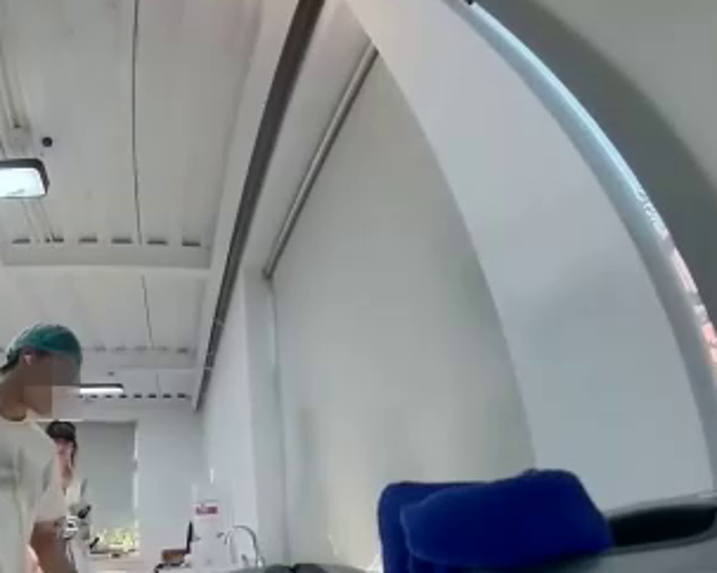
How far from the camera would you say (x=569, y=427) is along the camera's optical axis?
369mm

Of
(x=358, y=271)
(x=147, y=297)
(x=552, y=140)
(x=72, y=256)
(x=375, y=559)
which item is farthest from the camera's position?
(x=147, y=297)

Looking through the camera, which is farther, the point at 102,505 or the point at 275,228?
the point at 102,505

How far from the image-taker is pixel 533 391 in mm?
424

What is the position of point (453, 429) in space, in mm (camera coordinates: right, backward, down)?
(222, -758, 310)

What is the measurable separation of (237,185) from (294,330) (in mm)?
834

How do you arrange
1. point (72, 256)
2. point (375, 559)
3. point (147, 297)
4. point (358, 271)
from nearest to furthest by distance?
point (375, 559) < point (358, 271) < point (72, 256) < point (147, 297)

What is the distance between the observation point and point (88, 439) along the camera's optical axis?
11.751ft

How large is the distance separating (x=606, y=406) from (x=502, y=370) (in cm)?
35.2

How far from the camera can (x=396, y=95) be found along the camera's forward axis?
1.24 meters

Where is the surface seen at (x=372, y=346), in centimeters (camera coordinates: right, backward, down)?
(4.7, -113.2, 18.8)

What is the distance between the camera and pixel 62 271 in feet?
6.41

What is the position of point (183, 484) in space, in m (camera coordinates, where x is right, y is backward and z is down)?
(-2.191, -3.635, 2.412)

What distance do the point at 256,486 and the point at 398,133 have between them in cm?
165.8

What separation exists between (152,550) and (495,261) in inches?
186.75

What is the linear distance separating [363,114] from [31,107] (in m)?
1.53

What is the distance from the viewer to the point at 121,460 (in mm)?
3618

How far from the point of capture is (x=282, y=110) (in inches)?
67.43

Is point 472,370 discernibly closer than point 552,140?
No

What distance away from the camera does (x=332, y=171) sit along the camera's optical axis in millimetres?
1641

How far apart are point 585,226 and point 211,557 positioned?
284.6 centimetres

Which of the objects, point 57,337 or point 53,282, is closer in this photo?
point 57,337

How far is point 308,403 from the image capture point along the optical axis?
59.45 inches
